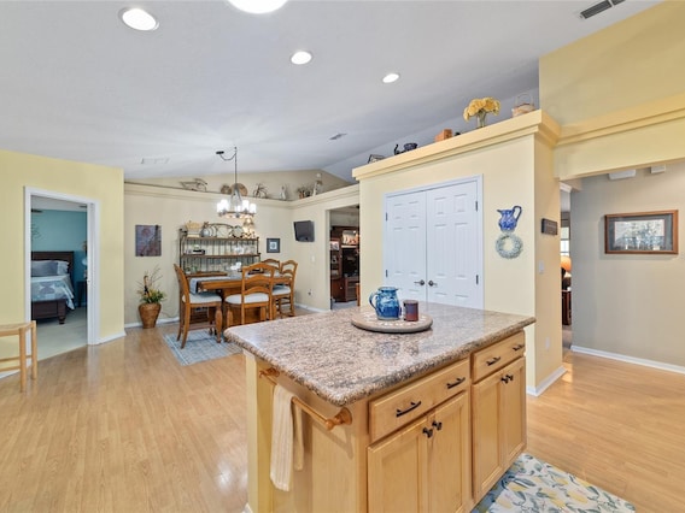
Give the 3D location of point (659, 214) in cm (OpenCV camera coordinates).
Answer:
(345, -45, 359)

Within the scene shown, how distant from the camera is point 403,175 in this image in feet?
13.3

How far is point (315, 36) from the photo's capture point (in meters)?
2.13

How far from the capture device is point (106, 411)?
2587mm

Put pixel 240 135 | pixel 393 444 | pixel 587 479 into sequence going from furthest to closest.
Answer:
pixel 240 135
pixel 587 479
pixel 393 444

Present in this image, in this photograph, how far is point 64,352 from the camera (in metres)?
4.02

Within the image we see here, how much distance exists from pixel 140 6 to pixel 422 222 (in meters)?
3.09

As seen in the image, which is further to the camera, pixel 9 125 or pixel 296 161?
pixel 296 161

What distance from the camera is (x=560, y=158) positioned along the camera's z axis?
125 inches

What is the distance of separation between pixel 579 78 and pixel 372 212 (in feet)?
8.35

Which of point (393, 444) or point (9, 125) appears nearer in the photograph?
point (393, 444)

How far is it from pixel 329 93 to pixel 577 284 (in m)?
3.81

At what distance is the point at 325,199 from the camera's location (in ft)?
21.6

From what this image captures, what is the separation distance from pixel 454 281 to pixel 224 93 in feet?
9.43

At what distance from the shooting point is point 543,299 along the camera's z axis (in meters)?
3.08

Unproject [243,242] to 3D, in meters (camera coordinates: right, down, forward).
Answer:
(-2.10, -0.29, 6.73)

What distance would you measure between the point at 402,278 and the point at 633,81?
279 cm

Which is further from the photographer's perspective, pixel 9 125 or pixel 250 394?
pixel 9 125

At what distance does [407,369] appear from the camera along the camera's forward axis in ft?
3.72

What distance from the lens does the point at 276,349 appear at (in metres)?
1.33

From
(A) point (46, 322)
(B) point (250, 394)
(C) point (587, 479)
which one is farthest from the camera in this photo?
(A) point (46, 322)

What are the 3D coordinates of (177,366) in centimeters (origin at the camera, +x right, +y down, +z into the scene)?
(-185, 124, 358)

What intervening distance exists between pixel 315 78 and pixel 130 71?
4.39ft
